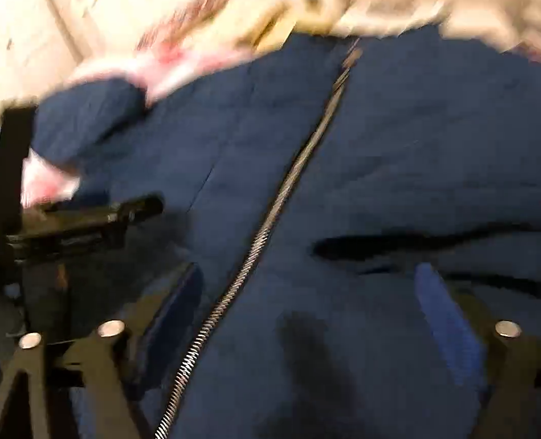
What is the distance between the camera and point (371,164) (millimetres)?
About 206 mm
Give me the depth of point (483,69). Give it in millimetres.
About 222 mm
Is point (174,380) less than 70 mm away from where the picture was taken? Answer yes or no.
No
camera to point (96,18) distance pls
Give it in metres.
About 1.426 m
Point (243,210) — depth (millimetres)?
About 221 mm
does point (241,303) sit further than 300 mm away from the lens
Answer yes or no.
No
